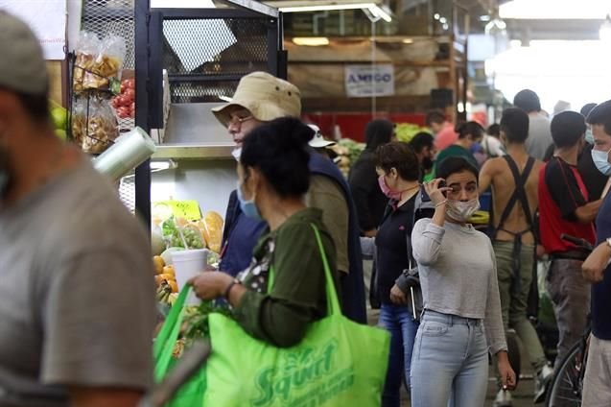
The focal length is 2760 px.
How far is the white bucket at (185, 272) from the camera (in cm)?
1162.0
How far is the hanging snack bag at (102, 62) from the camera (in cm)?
1152.4
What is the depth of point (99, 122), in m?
11.679
